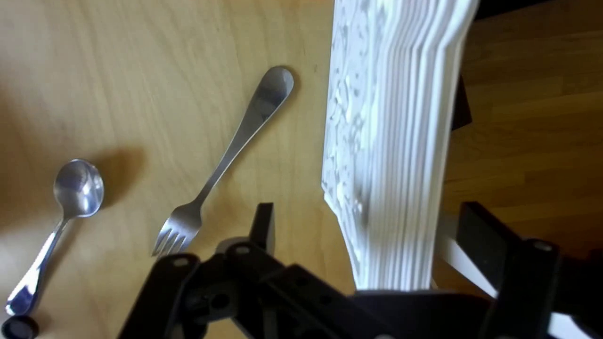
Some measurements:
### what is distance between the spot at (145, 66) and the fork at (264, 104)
9.5 centimetres

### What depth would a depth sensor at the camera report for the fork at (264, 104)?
27.2 centimetres

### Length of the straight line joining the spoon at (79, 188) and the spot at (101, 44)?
11.5 centimetres

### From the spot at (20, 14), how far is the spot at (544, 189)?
128.0 centimetres

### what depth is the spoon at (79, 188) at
28.2 centimetres

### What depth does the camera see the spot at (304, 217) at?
30.8 centimetres

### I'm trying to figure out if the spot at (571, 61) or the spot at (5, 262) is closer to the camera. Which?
the spot at (5, 262)

